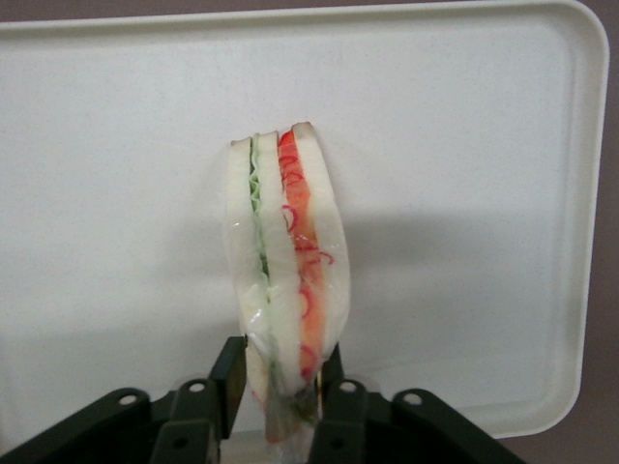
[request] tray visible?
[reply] yes
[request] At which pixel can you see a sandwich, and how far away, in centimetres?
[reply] x=286, y=280, 14 centimetres
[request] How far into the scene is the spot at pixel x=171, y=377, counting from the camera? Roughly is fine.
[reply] approximately 24 centimetres
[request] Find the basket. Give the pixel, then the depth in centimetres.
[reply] I'd need a view that shows the basket, and this one doesn't.
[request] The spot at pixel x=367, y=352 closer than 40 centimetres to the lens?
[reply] yes
